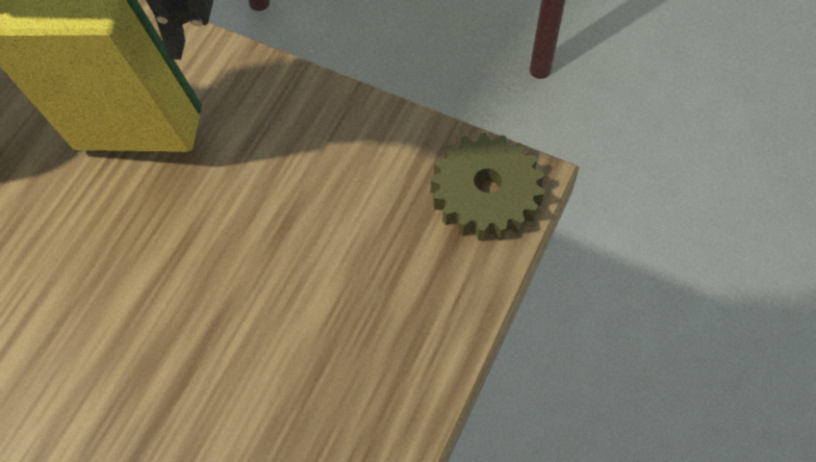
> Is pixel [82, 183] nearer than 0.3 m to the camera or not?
No.
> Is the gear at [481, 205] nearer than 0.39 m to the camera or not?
No.
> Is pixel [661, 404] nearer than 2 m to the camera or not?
Yes.
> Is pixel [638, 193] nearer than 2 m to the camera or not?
Yes.
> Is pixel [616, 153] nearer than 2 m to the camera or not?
Yes.
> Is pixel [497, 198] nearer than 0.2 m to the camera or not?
No.
